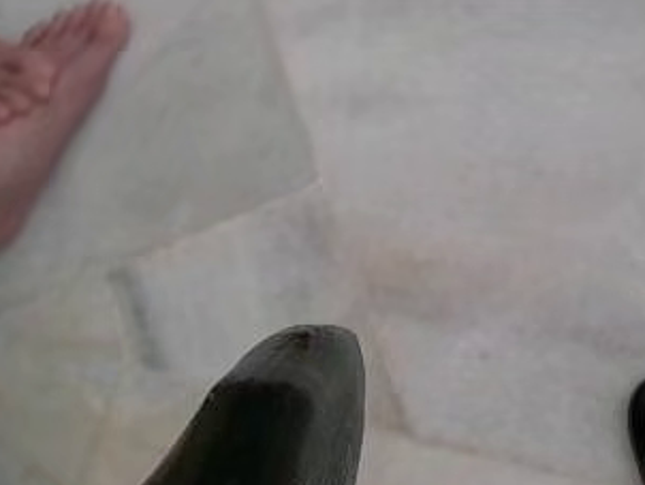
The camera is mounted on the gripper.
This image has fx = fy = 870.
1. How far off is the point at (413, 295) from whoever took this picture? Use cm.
Approximately 66.8 centimeters
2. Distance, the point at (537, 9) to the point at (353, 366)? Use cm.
Approximately 61.3 centimeters
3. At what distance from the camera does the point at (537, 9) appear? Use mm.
Approximately 655 millimeters
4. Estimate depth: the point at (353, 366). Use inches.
Approximately 3.8 inches
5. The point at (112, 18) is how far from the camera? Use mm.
Approximately 791 millimeters
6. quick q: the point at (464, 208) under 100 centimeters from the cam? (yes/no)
Yes
